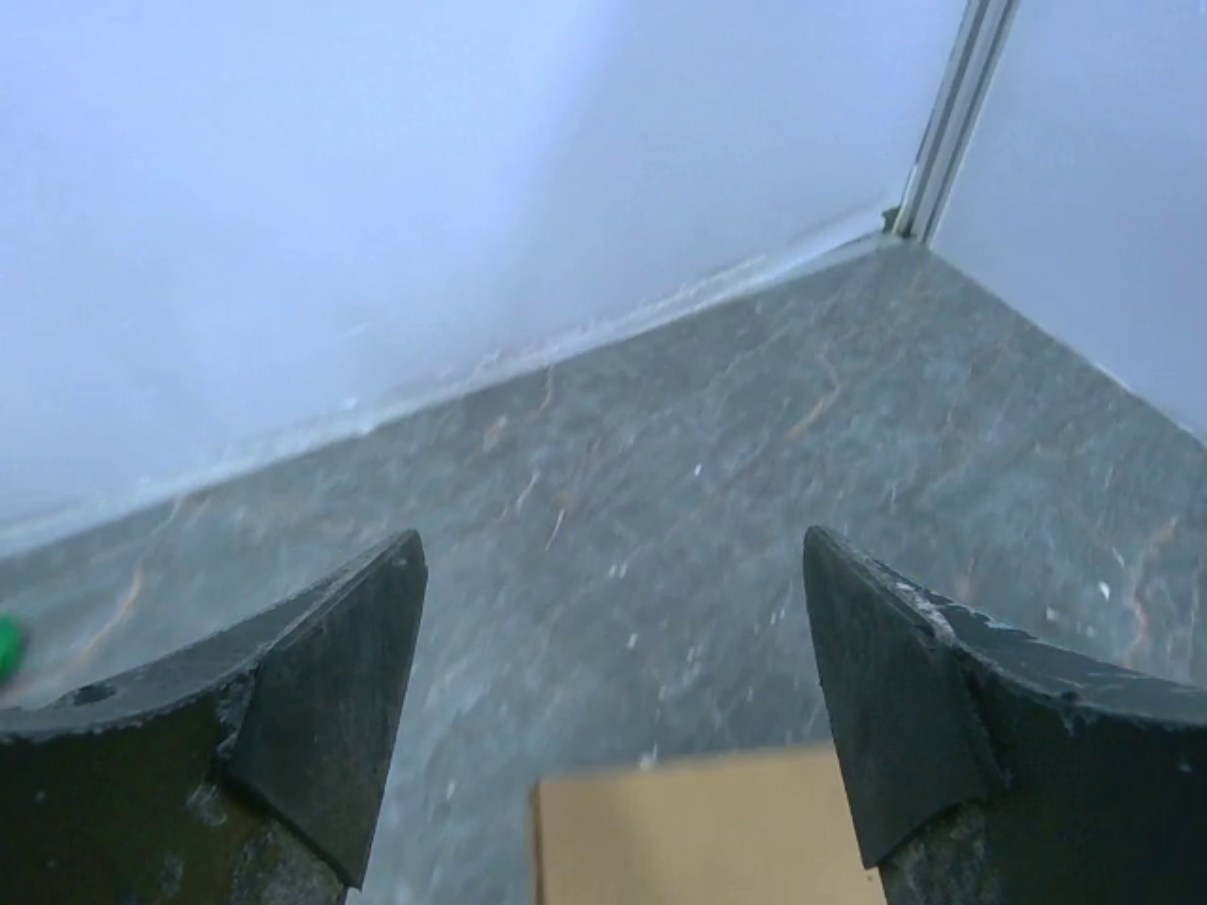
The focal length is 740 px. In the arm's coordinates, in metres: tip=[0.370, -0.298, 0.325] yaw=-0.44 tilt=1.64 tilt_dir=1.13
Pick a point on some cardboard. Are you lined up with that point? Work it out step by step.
Cardboard: at (751, 828)
Going straight down, the gripper lands at: (605, 778)
Offset right in the picture: about 0.046 m
Offset up in the picture: about -0.016 m
Picture right, in the arm's axes = (cos(yaw), sin(yaw)) = (cos(-0.44), sin(-0.44)) = (0.905, -0.426)
Picture up, in the arm's axes = (-sin(yaw), cos(yaw)) = (0.426, 0.905)
Move = offset right * picture right + offset up * picture up = 0.046 * (0.905, -0.426) + (-0.016) * (0.426, 0.905) = (0.035, -0.034) m
Target = tip + move = (0.370, -0.298) + (0.035, -0.034) = (0.405, -0.332) m
Length of the move = sqrt(0.035^2 + (-0.034)^2) = 0.049 m
Lined up (within 0.02 m)? 0.049 >= 0.02, so no
